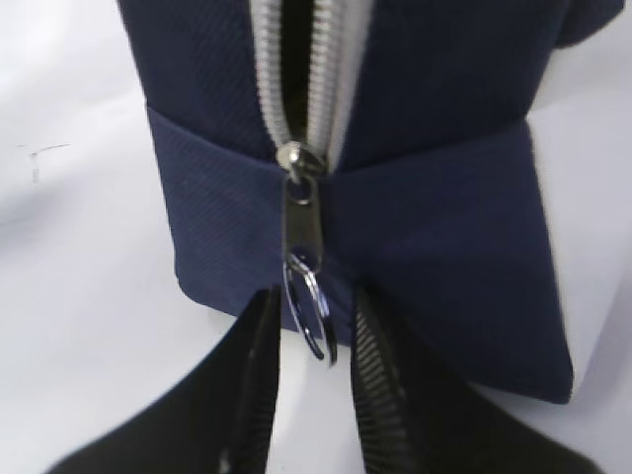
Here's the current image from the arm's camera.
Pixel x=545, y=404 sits 15.6 cm from the camera.
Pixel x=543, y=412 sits 15.4 cm from the camera.
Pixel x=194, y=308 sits 19.6 cm from the camera.
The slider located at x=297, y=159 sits 9.5 cm from the camera.
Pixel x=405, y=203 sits 10.8 cm from the camera.
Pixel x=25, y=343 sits 19.2 cm from the camera.
